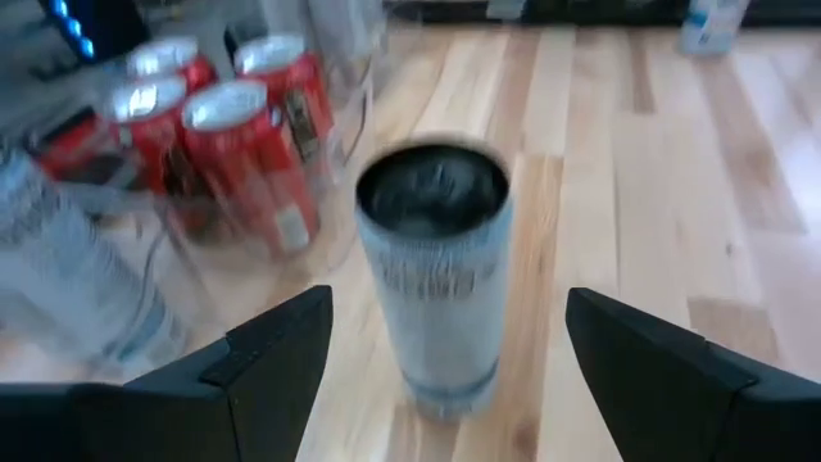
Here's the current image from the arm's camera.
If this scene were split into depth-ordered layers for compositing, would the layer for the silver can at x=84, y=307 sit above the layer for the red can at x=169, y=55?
Yes
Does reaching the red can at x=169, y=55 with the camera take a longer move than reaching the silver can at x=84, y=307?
Yes
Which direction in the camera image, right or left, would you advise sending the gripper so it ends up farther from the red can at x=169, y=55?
Right
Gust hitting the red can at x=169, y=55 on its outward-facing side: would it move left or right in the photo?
Right
